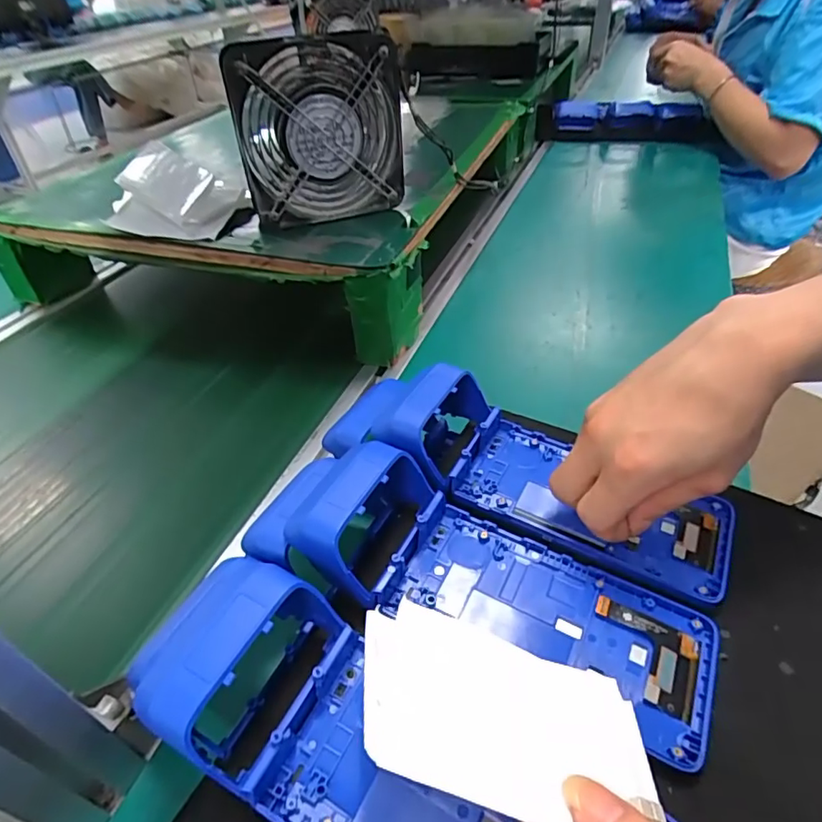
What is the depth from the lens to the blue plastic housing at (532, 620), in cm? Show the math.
Edges: (284, 488), (712, 704)
True span across the line of sight ≈ 26.2 cm
Span in pixels = √((712 − 284)² + (704 − 488)²) = 479 px
Focal length ≈ 530 px
Depth = focal length × true span ÷ span in pixels = 530 × 26.2 ÷ 479 = 29.0 cm
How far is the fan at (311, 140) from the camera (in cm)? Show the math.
Edges: (311, 35), (311, 224)
True span across the line of sight ≈ 17.8 cm
Span in pixels = 224 − 35 = 189 px
Depth = focal length × true span ÷ span in pixels = 530 × 17.8 ÷ 189 = 49.9 cm
